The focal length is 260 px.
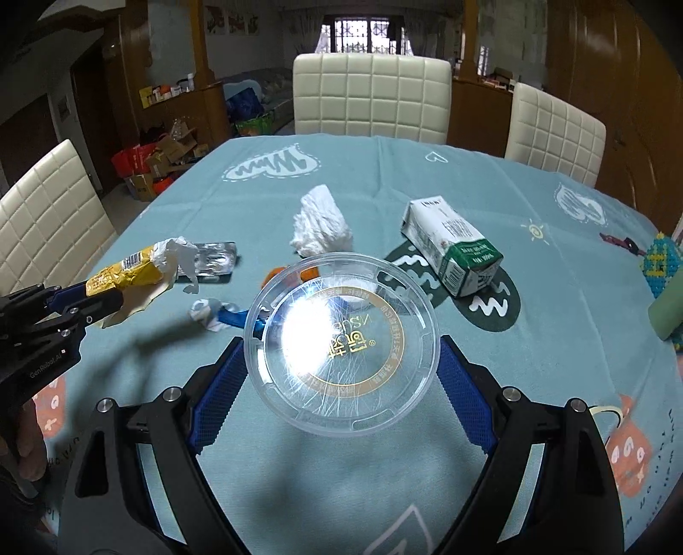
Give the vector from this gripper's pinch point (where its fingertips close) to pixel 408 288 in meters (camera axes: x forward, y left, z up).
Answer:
(0.008, -0.035, 0.029)

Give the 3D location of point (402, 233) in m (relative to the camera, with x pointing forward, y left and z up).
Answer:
(0.278, -0.066, 0.044)

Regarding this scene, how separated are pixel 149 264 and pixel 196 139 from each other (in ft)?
7.771

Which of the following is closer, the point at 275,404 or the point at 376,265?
the point at 275,404

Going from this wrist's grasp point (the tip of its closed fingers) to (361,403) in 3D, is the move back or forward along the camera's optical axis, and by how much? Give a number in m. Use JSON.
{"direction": "back", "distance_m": 0.025}

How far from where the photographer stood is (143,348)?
0.181 metres

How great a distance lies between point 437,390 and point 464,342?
47 mm

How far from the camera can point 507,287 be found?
22.2 centimetres

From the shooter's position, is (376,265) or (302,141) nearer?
(376,265)

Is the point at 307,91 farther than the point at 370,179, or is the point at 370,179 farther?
the point at 307,91

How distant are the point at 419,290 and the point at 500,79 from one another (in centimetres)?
234.2

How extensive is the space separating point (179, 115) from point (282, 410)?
2.557m

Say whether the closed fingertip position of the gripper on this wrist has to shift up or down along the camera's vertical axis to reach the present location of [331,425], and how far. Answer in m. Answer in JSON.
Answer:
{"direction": "down", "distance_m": 0.028}

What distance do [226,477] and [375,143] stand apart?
1.791 feet

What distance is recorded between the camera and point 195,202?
0.343m

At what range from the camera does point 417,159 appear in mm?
423

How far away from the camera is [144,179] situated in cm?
180.2

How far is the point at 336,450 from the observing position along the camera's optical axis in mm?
138

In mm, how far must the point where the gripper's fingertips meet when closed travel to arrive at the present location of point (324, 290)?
31

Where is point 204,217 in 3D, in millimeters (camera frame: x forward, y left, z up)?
(313, 181, 75)

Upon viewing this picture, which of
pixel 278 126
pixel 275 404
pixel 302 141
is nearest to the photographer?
pixel 275 404

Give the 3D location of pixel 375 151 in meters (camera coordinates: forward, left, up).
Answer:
(0.445, -0.063, 0.226)

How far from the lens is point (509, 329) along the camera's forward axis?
0.191 m

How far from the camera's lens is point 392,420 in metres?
0.099

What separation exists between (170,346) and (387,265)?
18.9 centimetres

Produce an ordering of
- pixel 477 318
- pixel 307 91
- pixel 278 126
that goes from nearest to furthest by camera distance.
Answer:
pixel 477 318
pixel 307 91
pixel 278 126

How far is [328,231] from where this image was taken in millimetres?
223
